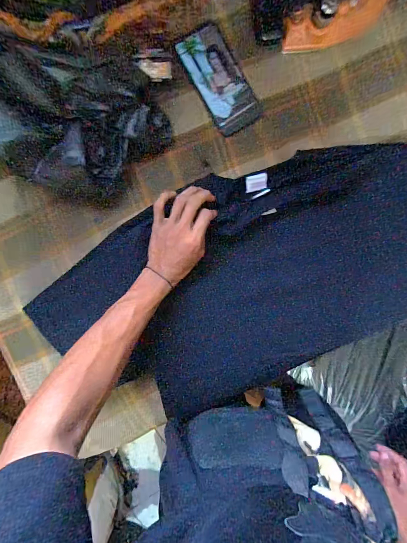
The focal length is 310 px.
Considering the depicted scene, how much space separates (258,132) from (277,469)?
1.659ft

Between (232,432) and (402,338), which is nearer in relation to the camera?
(232,432)

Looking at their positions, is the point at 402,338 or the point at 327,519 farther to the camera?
the point at 402,338

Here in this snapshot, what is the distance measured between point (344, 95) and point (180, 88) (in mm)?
289

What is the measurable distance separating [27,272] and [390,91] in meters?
0.699

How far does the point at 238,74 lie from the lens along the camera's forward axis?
20.38 inches

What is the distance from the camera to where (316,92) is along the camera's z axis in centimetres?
53.8

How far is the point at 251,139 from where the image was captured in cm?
53.7

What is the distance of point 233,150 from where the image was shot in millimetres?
533

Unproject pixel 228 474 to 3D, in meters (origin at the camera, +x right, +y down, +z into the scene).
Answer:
(0.031, 0.245, 0.374)

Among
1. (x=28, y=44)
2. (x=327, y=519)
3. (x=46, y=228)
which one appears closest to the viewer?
(x=327, y=519)

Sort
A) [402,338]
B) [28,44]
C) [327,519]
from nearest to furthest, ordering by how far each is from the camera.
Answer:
[327,519]
[28,44]
[402,338]

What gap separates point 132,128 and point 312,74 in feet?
1.062

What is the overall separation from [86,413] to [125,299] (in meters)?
0.156

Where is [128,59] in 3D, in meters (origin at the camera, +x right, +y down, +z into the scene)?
(-0.111, -0.315, 0.462)

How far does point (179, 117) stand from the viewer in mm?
511

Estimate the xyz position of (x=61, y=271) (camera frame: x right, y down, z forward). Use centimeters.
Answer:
(-24.2, 0.0, 52.6)

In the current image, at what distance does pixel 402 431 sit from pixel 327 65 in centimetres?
127.2

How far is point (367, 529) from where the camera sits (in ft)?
1.194

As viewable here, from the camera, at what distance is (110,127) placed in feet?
1.578

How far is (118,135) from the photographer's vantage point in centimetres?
48.8

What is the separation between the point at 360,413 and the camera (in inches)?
47.29

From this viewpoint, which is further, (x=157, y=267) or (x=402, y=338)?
(x=402, y=338)
